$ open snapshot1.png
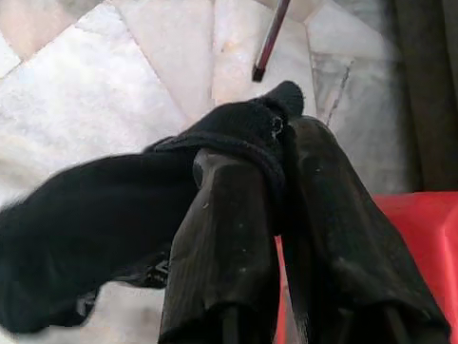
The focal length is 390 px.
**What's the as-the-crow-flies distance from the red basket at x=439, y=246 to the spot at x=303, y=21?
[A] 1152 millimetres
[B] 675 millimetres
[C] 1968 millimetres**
B

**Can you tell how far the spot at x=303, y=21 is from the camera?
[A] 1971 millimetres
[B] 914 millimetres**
B

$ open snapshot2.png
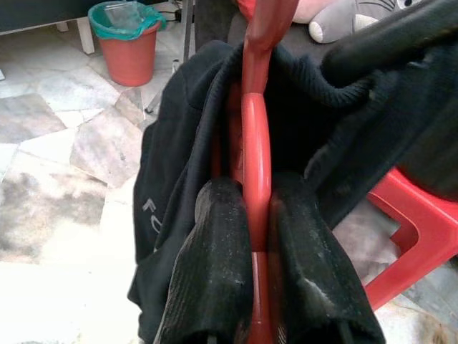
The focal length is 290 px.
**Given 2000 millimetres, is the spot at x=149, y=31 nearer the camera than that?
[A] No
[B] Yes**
B

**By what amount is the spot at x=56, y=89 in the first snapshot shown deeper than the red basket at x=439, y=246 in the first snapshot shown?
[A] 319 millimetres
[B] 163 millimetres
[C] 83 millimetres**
A

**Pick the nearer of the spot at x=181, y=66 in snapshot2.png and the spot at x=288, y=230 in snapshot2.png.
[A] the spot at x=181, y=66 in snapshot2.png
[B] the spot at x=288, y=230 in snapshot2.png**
B

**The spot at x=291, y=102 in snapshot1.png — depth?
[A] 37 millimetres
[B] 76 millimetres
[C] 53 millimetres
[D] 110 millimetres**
D

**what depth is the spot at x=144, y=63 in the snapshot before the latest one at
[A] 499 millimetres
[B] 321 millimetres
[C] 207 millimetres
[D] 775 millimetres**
D

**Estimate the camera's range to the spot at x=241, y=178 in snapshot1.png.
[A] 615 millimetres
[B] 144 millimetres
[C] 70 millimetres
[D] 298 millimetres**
C

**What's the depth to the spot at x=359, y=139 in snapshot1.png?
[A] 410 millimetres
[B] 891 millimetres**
B

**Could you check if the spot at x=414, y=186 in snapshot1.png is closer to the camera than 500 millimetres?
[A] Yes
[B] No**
B

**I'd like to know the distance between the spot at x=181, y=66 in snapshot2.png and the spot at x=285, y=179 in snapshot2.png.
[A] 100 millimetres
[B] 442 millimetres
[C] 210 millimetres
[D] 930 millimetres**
A

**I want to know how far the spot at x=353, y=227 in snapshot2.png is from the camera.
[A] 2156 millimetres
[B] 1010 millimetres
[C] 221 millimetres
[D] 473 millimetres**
B

